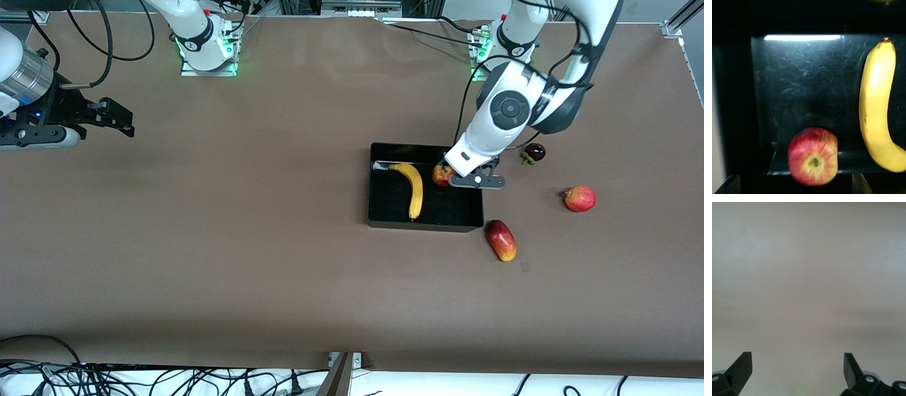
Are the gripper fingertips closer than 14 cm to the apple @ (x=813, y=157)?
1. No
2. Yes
2. Yes
